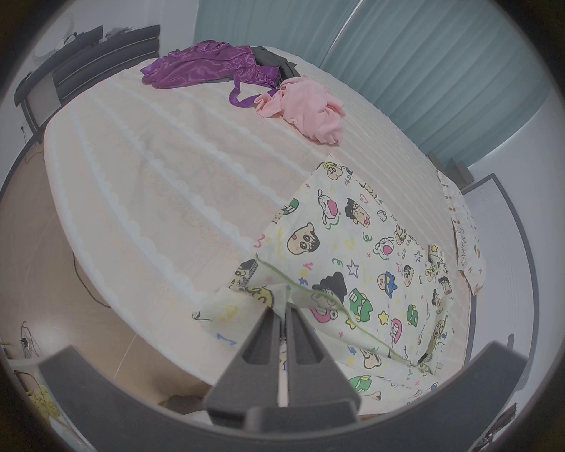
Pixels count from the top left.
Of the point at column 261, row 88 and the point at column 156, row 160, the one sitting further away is the point at column 261, row 88.
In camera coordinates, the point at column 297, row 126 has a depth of 288 mm.
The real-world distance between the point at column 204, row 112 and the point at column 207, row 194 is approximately 193 mm.
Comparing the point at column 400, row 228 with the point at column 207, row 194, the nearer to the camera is the point at column 207, row 194.
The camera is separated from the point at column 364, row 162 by 342 mm.
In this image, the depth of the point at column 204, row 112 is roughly 230 mm.
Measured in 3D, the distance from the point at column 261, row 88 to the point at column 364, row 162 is 350 mm.
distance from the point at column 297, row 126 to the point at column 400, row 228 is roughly 312 mm
